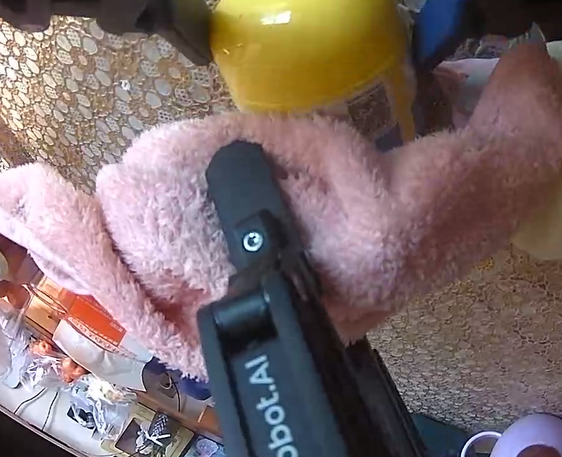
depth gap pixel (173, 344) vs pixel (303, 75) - 29 millimeters.
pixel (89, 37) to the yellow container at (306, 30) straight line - 183 millimeters.
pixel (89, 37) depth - 237 millimeters.
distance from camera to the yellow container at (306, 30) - 106 millimeters.
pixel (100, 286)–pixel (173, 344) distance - 30 millimeters.
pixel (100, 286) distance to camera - 144 millimeters.
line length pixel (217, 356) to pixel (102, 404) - 1738 millimeters.
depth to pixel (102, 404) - 1575 millimeters.
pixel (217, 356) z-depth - 85 millimeters.
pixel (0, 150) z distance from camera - 416 millimeters.
